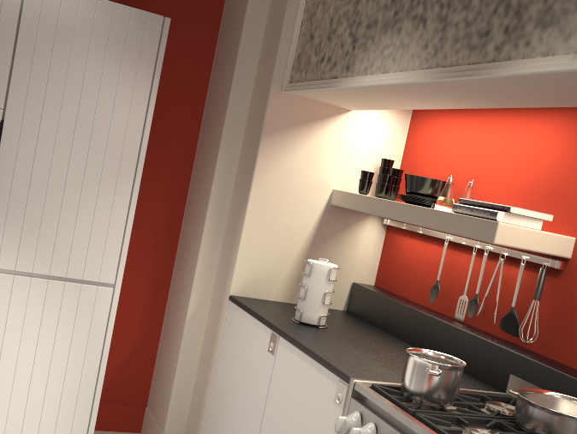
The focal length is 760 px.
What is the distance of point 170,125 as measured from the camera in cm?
437

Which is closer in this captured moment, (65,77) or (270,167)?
(65,77)

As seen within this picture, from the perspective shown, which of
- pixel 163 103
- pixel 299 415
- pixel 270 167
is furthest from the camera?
pixel 163 103

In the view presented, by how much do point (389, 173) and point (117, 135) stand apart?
4.65 ft

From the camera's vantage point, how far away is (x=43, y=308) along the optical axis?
3496 mm

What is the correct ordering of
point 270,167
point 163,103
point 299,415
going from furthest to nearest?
point 163,103
point 270,167
point 299,415

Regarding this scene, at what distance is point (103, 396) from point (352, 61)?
8.14ft

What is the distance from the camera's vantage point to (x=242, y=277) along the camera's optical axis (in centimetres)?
390

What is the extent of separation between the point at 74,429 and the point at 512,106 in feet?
8.12

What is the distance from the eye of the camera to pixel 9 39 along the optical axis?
10.8 ft

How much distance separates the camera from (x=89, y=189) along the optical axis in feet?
11.5

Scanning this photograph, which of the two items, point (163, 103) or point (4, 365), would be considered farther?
point (163, 103)

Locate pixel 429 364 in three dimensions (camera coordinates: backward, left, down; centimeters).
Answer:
(-244, -45, 47)

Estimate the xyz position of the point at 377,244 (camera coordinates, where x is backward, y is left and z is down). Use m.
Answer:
(-4.19, -0.49, 0.15)

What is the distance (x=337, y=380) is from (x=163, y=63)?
91.1 inches

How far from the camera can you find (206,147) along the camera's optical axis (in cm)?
427

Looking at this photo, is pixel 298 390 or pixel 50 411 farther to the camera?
pixel 50 411

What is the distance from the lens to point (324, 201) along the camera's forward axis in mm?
4030

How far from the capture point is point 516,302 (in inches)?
125

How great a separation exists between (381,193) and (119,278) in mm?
1349

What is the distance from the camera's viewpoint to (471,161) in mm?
3613

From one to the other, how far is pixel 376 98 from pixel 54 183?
4.92ft

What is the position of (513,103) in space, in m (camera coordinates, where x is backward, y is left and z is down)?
(-2.75, -0.80, -0.40)
